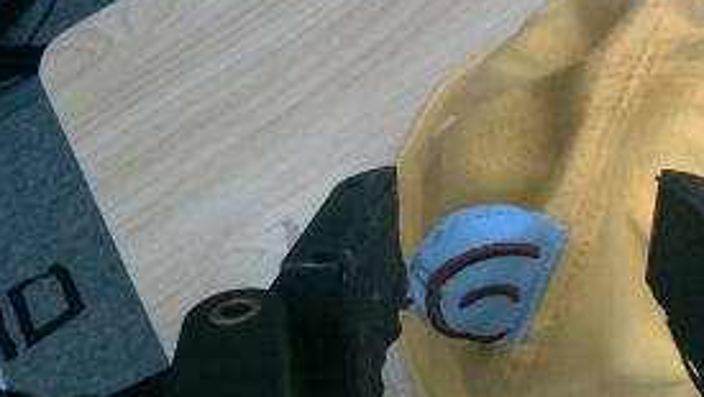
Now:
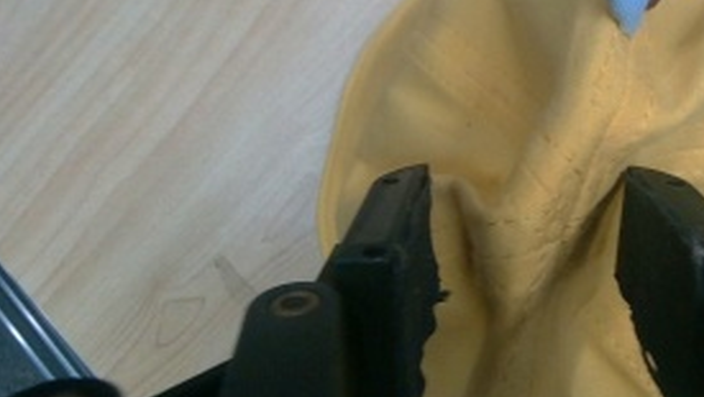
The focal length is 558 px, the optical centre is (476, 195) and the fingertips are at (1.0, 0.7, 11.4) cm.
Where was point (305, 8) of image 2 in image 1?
[407, 48]
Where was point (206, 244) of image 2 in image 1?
[280, 206]
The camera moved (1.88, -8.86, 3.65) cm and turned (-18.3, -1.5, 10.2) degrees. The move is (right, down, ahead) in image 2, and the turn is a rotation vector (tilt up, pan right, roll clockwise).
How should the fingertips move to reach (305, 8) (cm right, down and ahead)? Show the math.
Same point in image 1: (407, 48)
Lens distortion: small
With the camera's turn undone = (407, 48) rotated by (18.3, 1.5, -10.2) degrees = (367, -149)
Disparity in y = -149 - 8 = -157 px
Pixels from centre = -149 - 195 = -344 px
Depth = (focal length * move down - pixels from centre * move ahead) / disparity = (558 * (-8.86) - (-344) * 3.65) / (-157) = (-4943.88 - (-1255.6)) / (-157) = -3688.28 / (-157) = 23.5 cm
Right of the camera = (x - centre x) * depth / focal length = (305 - 476) * 23.5 / 558 = -7.2 cm
Down from the camera = (y - centre y) * depth / focal length = (8 - 195) * 23.5 / 558 = -7.9 cm
From the fingertips = (right, down, depth) - fingertips = (-7.2, -7.9, 23.5) - (1.0, 0.7, 11.4) = (-8.2, -8.6, 12.1) cm
If I closed now, would that point be between the fingertips? no
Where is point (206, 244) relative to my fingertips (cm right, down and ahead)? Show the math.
Same point in image 1: (280, 206)
Lens distortion: small
With the camera's turn undone = (280, 206) rotated by (18.3, 1.5, -10.2) degrees = (279, 60)
Disparity in y = 60 - 244 = -184 px
Pixels from centre = 60 - 195 = -135 px
Depth = (focal length * move down - pixels from centre * move ahead) / disparity = (558 * (-8.86) - (-135) * 3.65) / (-184) = (-4943.88 - (-492.75)) / (-184) = -4451.13 / (-184) = 24.2 cm
Right of the camera = (x - centre x) * depth / focal length = (206 - 476) * 24.2 / 558 = -11.7 cm
Down from the camera = (y - centre y) * depth / focal length = (244 - 195) * 24.2 / 558 = 2.1 cm
From the fingertips = (right, down, depth) - fingertips = (-11.7, 2.1, 24.2) - (1.0, 0.7, 11.4) = (-12.7, 1.4, 12.8) cm
If I closed now, would that point be between the fingertips? no
